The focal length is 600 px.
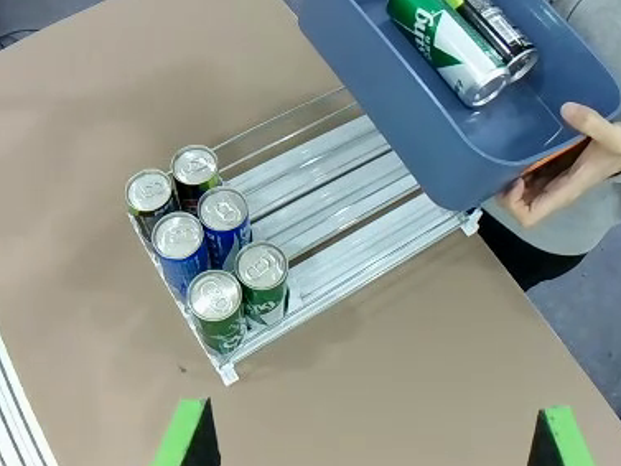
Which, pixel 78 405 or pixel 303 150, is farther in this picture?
pixel 303 150

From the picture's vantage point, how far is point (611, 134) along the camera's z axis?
16.97 inches

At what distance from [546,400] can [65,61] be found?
2.778ft

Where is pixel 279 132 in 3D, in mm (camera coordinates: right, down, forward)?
(-44, -139, 814)

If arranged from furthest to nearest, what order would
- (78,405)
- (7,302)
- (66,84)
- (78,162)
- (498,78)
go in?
(66,84)
(78,162)
(7,302)
(78,405)
(498,78)

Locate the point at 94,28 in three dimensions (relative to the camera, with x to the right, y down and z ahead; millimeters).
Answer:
(-357, -333, 892)

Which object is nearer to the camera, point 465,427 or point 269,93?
point 465,427

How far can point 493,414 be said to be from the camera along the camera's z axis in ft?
2.13

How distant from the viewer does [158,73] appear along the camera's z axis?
0.85 meters

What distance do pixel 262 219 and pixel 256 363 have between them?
183 millimetres

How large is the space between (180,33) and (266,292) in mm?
520

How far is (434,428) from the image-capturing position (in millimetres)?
641

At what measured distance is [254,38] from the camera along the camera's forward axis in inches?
35.22

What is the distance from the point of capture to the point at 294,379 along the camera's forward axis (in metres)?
0.66

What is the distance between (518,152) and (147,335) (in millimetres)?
458

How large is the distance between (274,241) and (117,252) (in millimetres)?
199

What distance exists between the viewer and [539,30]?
0.52 meters

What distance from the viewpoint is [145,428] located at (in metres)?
0.63

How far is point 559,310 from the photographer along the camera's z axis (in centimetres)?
170.1

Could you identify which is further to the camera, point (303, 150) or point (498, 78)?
point (303, 150)

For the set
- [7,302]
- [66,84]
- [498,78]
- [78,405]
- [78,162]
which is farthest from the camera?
[66,84]

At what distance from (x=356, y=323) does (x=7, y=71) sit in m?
0.67

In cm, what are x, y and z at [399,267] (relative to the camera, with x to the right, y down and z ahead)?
(11.0, 4.3, 72.8)
